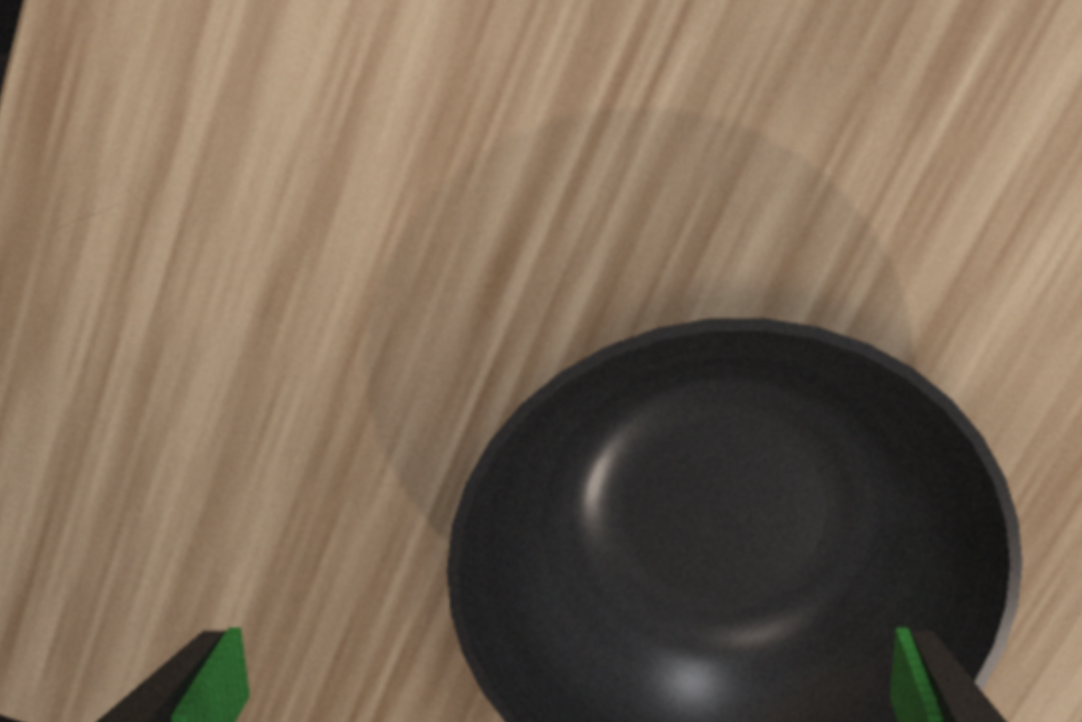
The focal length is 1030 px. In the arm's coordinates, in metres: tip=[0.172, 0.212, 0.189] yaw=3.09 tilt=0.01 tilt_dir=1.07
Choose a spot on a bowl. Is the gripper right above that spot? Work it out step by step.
Bowl: pixel (728, 563)
Where the gripper would land: (604, 395)
Error right in the picture ~ 0.034 m
Error up in the picture ~ -0.057 m
Picture right, in the arm's axes = (cos(yaw), sin(yaw)) = (cos(3.09), sin(3.09)) = (-0.999, 0.052)
Picture up, in the arm's axes = (-sin(yaw), cos(yaw)) = (-0.052, -0.999)
Move = error right * picture right + error up * picture up = 0.034 * (-0.999, 0.052) + (-0.057) * (-0.052, -0.999) = (-0.031, 0.059) m
Target = tip + move = (0.172, 0.212) + (-0.031, 0.059) = (0.141, 0.271) m
Distance to move = sqrt((-0.031)**2 + 0.059**2) = 0.067 m
Lined up (within 0.02 m)? 0.067 >= 0.02, so no
